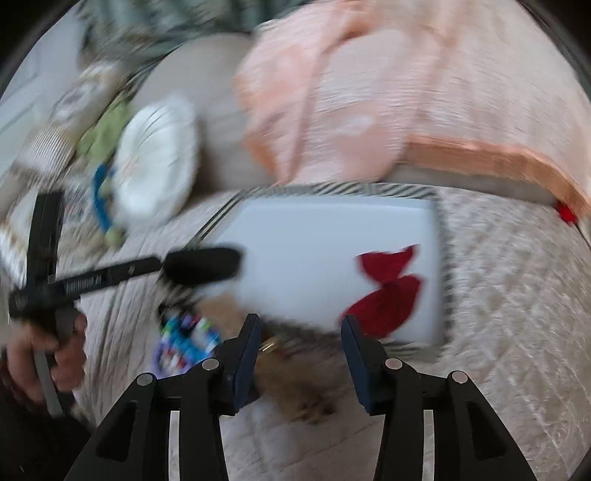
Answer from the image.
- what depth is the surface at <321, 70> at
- around 11.9 inches
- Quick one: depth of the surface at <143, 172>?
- around 17.4 inches
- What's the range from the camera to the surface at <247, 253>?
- around 12.1 inches
